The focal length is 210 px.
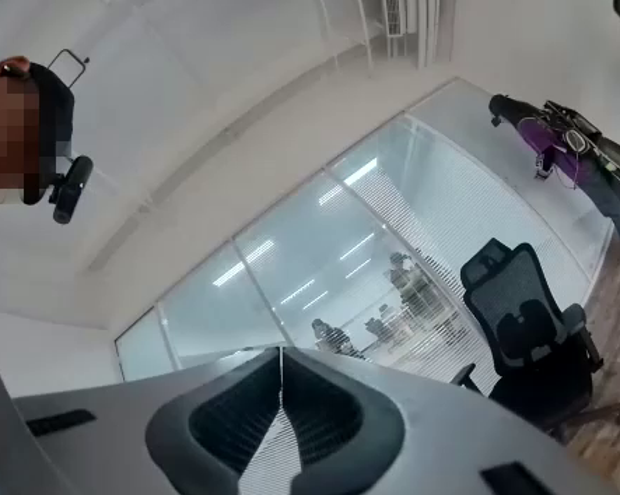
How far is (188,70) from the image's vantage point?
1224 millimetres

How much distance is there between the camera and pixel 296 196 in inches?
64.90

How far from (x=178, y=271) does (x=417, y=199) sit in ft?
6.57

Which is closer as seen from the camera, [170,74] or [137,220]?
[170,74]

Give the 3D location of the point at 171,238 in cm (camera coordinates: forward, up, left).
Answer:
(178.5, 8.1, 133.8)

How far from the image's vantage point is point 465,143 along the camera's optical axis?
57.14 inches

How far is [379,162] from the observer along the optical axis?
1579mm

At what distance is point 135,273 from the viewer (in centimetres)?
175.6

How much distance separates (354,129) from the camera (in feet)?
5.66

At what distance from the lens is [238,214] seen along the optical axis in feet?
5.55

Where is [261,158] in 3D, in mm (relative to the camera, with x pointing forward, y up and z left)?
(1850, 838, 447)

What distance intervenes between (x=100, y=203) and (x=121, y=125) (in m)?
0.83

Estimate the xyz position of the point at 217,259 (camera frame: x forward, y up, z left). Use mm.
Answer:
(1607, -102, 745)

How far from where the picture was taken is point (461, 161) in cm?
142.4

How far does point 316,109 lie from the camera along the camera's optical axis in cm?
190.6

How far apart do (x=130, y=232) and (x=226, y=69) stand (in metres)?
2.00

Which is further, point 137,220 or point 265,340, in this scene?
point 137,220

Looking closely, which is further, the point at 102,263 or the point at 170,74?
the point at 102,263

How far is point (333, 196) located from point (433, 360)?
1.26 meters

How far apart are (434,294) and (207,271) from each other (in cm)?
162.8

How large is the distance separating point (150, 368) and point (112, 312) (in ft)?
2.84
